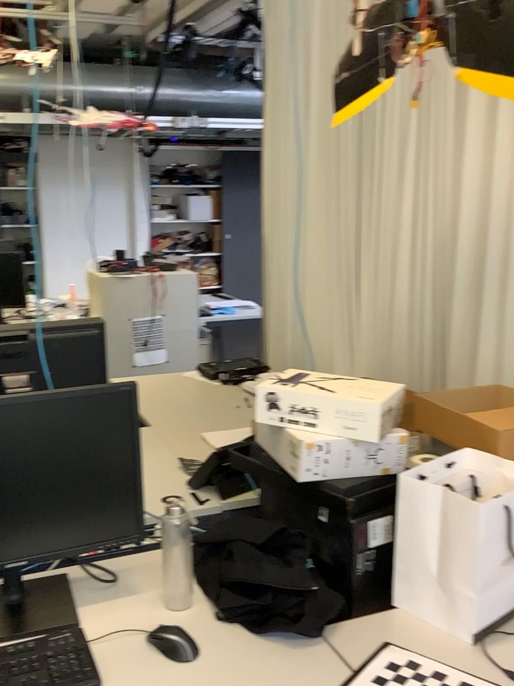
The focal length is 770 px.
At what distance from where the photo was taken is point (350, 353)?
11.2 ft

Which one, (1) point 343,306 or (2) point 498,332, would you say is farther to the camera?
(1) point 343,306

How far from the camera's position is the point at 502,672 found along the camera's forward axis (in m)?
1.44

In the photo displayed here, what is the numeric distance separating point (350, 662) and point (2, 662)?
65cm

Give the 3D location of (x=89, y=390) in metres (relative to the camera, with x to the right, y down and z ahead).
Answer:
(-0.37, 0.10, 1.71)

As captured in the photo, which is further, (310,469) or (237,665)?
(310,469)

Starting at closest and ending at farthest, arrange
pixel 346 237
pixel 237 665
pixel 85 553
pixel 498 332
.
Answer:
pixel 237 665 → pixel 85 553 → pixel 498 332 → pixel 346 237

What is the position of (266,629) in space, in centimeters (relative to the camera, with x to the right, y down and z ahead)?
(2, 58, 156)

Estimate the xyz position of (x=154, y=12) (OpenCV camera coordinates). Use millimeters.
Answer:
(-635, -2044, 4775)

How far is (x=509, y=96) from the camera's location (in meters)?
1.50

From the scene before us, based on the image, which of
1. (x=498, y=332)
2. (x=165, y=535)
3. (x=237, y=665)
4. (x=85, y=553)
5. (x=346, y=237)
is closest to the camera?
(x=237, y=665)

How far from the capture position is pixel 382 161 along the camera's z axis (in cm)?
299

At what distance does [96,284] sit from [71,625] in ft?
10.6

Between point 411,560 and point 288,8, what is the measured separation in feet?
9.38

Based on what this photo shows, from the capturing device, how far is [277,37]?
3773mm

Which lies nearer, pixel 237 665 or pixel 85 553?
pixel 237 665

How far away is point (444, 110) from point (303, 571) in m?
1.71

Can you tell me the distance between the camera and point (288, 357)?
3.94m

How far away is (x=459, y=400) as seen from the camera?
201 centimetres

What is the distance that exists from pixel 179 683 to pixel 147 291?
345cm

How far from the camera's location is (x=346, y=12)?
3.14 meters

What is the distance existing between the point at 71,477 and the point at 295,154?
2.48 m

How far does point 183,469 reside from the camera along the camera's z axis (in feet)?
8.28
